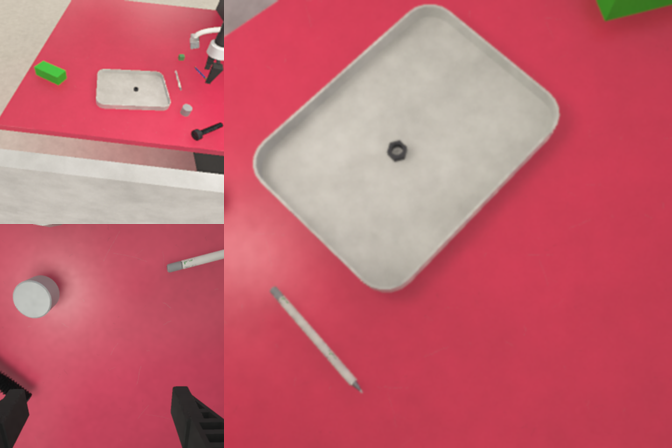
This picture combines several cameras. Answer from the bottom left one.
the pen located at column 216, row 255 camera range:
208 millimeters
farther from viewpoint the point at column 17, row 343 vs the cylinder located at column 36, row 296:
the point at column 17, row 343
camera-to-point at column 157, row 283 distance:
227 millimeters
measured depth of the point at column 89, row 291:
232 millimeters
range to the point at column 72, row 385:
277 millimeters
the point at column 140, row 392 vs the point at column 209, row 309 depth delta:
43 millimeters
